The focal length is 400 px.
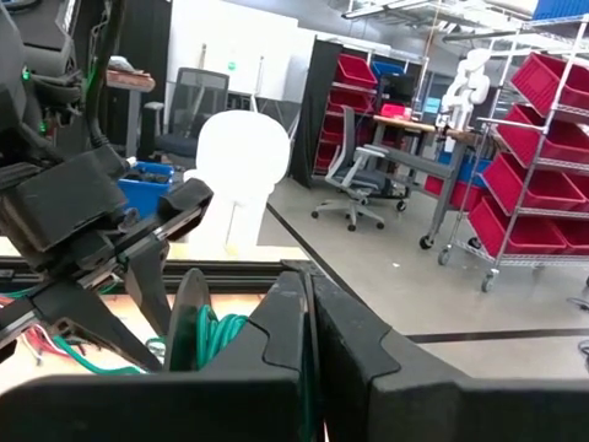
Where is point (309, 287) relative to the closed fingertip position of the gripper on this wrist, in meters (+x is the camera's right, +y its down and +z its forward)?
(0.000, -0.003, -0.014)

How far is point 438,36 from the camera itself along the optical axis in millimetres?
5347

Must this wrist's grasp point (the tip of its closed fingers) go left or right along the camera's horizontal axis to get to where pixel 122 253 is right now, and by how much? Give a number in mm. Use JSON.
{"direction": "left", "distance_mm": 110}

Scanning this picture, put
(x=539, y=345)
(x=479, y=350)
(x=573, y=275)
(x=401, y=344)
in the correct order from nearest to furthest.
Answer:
1. (x=401, y=344)
2. (x=479, y=350)
3. (x=539, y=345)
4. (x=573, y=275)

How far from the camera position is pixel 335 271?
8.715 feet

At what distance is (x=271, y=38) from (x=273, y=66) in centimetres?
30.0

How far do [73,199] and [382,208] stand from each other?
4.339 meters

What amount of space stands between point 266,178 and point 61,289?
1.681 meters

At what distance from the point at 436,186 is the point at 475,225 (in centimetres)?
62.2

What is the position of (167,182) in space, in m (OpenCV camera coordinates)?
(-0.642, -0.194, 1.963)

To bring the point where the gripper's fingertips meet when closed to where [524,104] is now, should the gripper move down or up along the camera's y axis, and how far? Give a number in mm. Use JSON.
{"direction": "up", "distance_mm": 801}

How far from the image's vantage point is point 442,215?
3.355m

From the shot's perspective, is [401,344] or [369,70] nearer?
[401,344]

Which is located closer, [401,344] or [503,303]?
[401,344]

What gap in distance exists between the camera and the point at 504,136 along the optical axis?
276.7 centimetres

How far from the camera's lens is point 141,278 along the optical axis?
0.241 metres

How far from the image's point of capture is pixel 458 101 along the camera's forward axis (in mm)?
3156

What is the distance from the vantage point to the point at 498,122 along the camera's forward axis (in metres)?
2.790

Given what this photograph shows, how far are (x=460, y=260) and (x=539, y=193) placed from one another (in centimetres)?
79.9

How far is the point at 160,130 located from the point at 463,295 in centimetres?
269.4

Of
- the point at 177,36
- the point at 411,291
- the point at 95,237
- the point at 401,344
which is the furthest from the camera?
the point at 177,36

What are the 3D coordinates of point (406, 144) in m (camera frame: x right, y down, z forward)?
(1.068, -0.733, 3.875)

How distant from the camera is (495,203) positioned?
2949 mm

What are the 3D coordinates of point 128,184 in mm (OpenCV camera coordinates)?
(-780, -169, 1810)

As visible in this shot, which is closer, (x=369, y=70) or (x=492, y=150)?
(x=492, y=150)

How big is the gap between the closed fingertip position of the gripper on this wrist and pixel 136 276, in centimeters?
16.4

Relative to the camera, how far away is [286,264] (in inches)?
26.83
